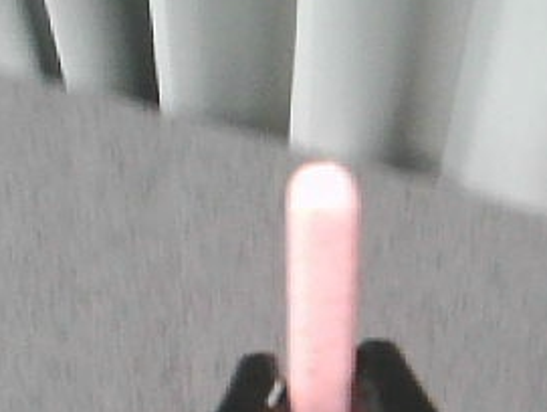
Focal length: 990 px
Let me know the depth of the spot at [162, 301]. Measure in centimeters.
It's roughly 48.9 cm from the lens.
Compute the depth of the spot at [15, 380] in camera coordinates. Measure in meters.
It's about 0.458 m away.
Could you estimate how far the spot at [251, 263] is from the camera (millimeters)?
504 mm from the camera.
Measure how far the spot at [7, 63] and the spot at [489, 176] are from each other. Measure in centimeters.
Estimated: 29.7 cm.
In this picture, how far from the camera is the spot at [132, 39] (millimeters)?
It's about 601 mm away.
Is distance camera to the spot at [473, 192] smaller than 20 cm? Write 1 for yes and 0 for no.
0
